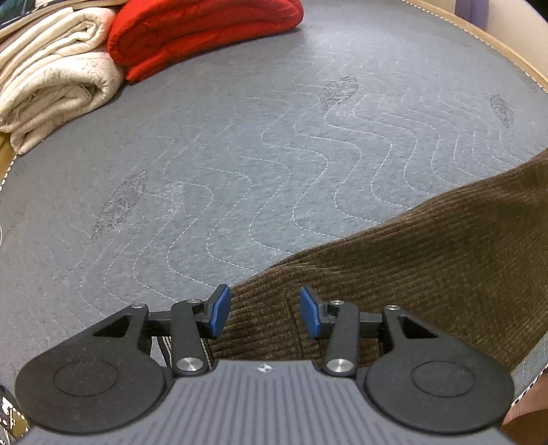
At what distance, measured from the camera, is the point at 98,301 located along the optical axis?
28.8 cm

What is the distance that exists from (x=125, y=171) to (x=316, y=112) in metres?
0.354

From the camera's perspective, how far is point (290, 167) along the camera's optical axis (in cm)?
34.4

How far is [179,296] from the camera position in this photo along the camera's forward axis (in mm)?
276

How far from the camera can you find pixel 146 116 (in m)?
0.493

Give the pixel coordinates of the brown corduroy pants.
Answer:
(427, 260)

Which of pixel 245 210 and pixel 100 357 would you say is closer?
pixel 100 357

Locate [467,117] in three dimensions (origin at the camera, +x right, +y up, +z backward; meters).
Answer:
(0.392, 0.216, -0.350)

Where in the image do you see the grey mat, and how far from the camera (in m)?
(274, 154), 0.361 m

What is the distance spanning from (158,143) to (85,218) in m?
0.192

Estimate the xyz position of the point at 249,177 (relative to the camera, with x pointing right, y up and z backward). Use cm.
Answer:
(-2.4, 6.9, -34.6)

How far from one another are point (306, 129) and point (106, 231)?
35.4cm

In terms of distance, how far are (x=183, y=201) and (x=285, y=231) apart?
15.2cm

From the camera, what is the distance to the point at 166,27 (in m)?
0.508

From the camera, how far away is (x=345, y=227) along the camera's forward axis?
28.8cm

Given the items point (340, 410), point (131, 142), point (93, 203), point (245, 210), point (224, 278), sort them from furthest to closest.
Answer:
point (131, 142) → point (93, 203) → point (245, 210) → point (224, 278) → point (340, 410)

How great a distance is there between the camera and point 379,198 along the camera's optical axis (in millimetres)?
299

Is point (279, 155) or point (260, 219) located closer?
point (260, 219)

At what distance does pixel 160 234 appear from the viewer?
0.323 metres
